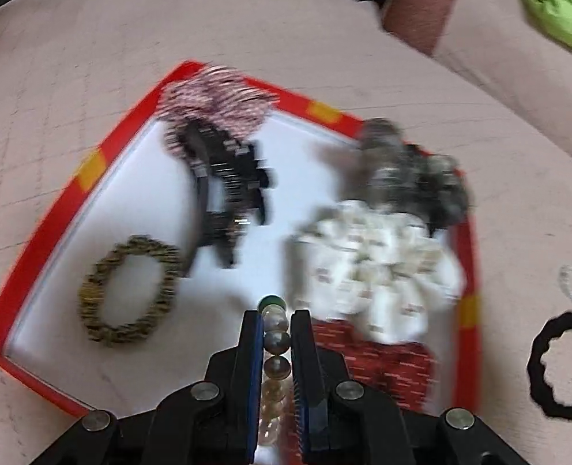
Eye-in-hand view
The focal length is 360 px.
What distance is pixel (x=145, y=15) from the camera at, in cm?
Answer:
35.1 cm
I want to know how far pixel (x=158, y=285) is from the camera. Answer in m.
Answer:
0.183 m
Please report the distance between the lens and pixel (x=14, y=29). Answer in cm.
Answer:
29.7 cm
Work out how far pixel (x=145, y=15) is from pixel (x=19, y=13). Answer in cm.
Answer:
20.9 cm
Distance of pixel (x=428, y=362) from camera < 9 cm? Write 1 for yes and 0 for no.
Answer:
0
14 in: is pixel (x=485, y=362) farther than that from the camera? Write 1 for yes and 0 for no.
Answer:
0
